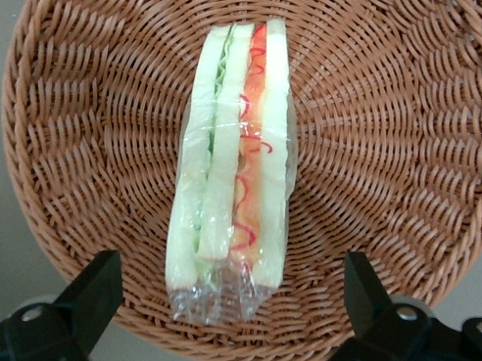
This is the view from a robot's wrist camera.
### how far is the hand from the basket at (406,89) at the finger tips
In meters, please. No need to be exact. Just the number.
0.16

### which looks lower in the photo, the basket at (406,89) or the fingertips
the fingertips

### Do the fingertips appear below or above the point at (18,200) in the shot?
below

